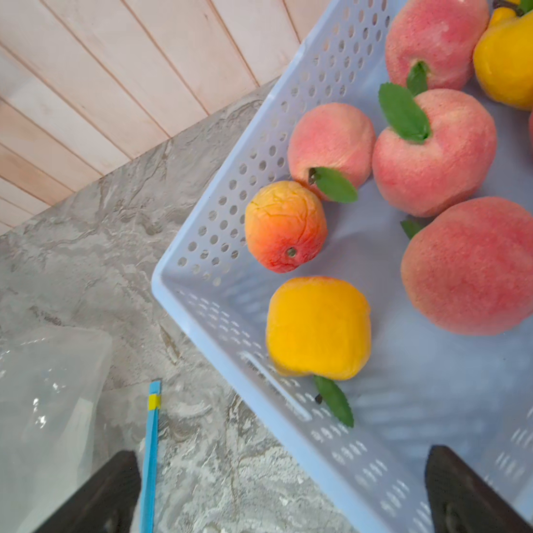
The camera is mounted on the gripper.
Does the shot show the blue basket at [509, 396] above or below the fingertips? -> above
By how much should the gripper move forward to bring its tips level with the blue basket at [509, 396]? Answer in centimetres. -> 8.7
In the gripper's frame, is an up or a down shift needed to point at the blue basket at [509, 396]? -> down
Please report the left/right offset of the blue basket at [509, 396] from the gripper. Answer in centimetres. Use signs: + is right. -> +14.0
